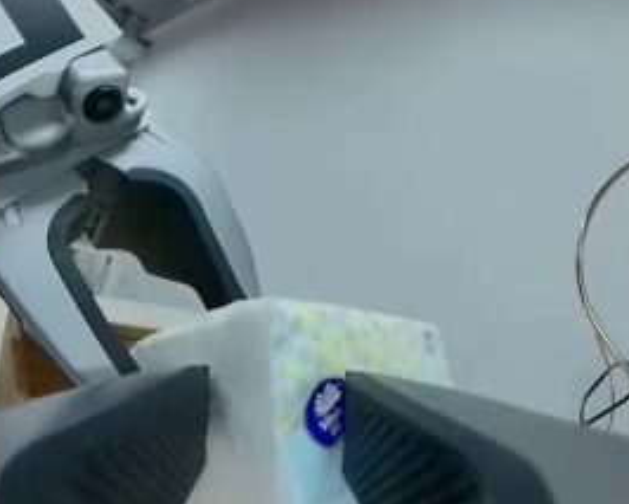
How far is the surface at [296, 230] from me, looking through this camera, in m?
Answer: It's about 1.680 m away.
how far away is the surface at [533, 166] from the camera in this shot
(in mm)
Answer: The surface at [533, 166] sits about 1097 mm away.
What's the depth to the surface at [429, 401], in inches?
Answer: Roughly 3.6 in.
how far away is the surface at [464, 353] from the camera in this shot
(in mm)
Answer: Looks like 1152 mm.
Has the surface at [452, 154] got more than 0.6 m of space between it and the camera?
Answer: Yes.
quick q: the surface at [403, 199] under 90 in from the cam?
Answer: Yes.
